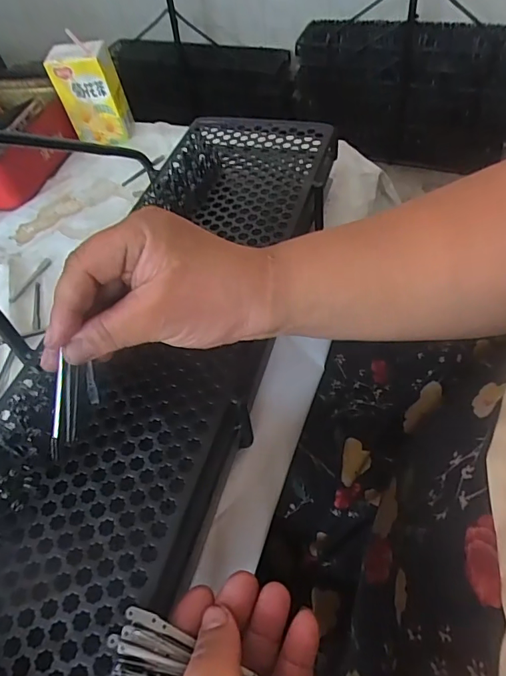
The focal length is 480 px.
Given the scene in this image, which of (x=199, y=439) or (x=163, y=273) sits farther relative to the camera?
(x=199, y=439)

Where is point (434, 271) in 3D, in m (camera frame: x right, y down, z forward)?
(0.105, -0.039, 0.275)

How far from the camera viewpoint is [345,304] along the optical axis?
10.92 inches

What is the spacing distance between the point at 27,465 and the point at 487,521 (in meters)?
0.246

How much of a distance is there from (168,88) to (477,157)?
89.4cm

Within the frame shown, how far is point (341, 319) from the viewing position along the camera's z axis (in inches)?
11.21

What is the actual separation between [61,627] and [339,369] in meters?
0.271

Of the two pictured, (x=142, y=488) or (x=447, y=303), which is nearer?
(x=142, y=488)

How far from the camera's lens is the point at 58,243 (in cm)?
49.4

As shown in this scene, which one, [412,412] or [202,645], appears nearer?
[202,645]

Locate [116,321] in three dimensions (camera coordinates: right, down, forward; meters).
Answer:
(-0.070, -0.008, 0.245)

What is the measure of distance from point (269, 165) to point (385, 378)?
207mm

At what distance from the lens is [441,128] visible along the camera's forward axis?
1295mm

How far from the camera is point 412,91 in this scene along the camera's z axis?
125.2 centimetres

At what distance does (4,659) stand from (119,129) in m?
0.546

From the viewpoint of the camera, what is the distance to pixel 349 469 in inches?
14.61

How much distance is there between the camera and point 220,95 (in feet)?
4.424

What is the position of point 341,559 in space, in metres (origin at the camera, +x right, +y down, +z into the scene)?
(0.072, 0.180, 0.388)

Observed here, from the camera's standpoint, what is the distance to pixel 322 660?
32.3cm

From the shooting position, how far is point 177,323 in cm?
24.4

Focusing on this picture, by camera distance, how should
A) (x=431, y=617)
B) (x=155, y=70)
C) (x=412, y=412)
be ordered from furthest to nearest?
(x=155, y=70) → (x=412, y=412) → (x=431, y=617)

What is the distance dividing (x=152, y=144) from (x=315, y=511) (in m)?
0.462

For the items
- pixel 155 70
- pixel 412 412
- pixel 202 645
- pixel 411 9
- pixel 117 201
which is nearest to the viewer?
pixel 202 645
